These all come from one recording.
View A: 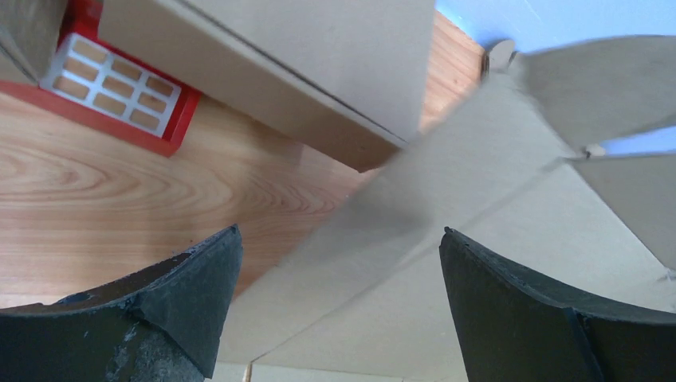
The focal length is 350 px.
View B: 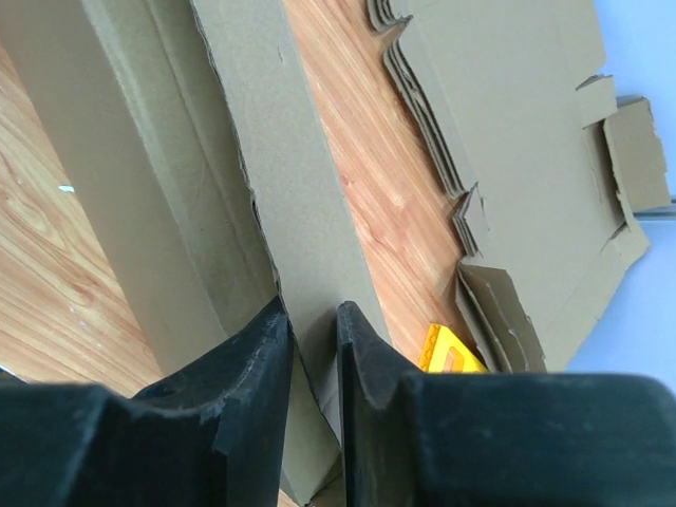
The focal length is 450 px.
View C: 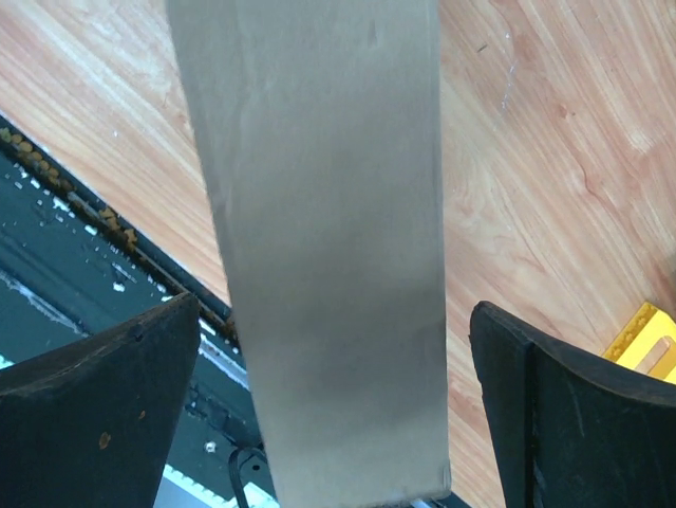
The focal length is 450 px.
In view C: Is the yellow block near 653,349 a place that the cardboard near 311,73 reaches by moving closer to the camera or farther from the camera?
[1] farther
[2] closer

[1]

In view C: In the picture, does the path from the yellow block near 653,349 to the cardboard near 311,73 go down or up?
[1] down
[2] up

[2]

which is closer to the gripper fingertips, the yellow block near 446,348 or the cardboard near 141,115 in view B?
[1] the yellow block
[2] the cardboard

[2]

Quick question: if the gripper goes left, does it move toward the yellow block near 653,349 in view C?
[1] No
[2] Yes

[1]

